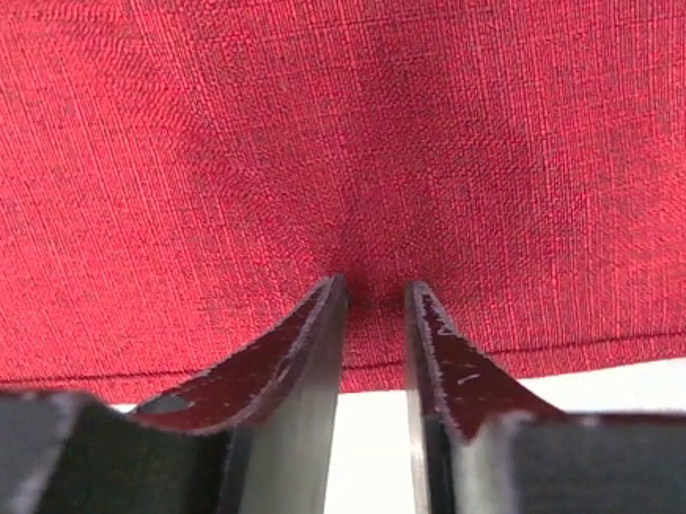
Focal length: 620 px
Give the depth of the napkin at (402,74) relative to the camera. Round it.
approx. 5 inches

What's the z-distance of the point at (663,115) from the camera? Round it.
approx. 5 inches

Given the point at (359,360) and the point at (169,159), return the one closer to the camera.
the point at (169,159)

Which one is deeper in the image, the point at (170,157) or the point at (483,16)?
the point at (170,157)

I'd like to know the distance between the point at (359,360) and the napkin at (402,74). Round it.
approx. 3 inches

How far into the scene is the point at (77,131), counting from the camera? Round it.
approx. 5 inches

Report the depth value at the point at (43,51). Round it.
approx. 5 inches

